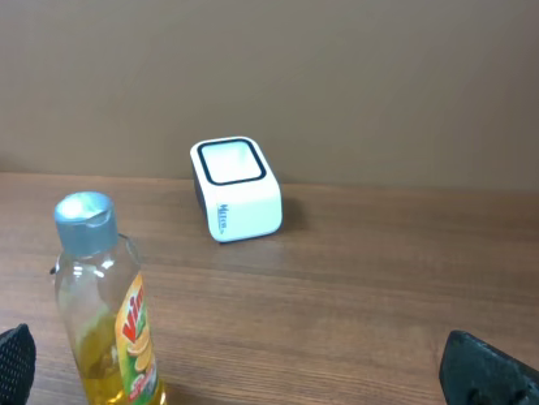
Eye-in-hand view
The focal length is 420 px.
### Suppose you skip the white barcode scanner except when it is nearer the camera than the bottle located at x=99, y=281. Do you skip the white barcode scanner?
yes

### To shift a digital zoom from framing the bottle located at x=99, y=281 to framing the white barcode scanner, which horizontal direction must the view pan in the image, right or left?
right

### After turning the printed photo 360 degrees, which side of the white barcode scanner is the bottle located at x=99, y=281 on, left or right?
left

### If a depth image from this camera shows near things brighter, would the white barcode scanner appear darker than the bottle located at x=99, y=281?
yes

